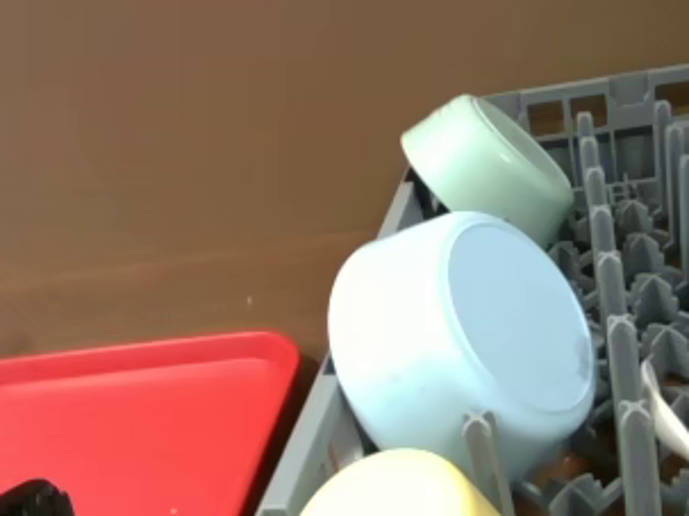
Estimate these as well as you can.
Is pixel x=92, y=255 nearer to the point the photo was taken from than pixel x=458, y=26? Reply YES or NO.
Answer:
NO.
Is pixel x=235, y=421 nearer to the point the photo was taken from than pixel x=92, y=228? Reply YES or NO.
Answer:
YES.
Is pixel x=492, y=251 nearer to the point the photo was taken from than pixel x=242, y=198? Reply YES or NO.
Answer:
YES.
